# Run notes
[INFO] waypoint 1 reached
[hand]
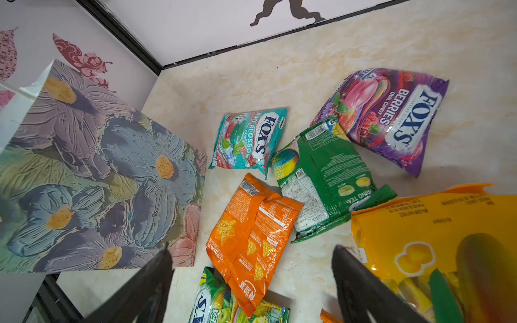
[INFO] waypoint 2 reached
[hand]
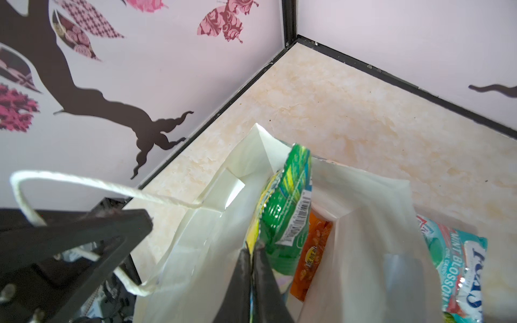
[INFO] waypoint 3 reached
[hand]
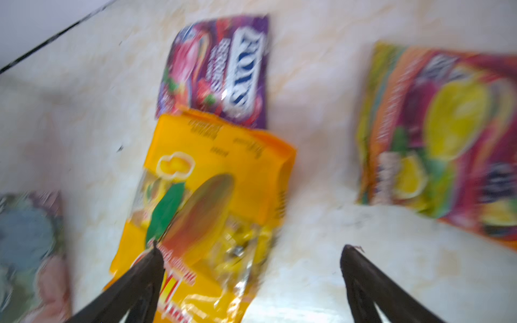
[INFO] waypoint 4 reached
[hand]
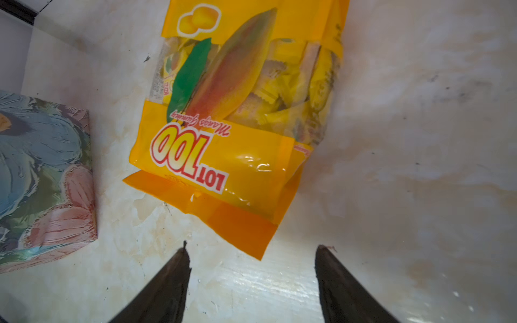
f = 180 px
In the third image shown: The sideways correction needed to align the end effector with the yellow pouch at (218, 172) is 26 mm left.
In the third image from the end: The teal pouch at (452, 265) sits 339 mm from the gripper's fingertips.
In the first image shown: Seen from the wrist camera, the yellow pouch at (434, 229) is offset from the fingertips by 171 mm right.
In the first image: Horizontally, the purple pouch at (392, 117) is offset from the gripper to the right.
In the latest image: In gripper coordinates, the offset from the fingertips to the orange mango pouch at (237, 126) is 7 mm left, 51 mm up and 46 mm forward.
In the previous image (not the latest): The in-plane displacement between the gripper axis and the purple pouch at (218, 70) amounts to 33 mm left and 74 mm up.
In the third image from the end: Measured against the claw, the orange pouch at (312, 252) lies right.
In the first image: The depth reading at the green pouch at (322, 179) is 246 mm.
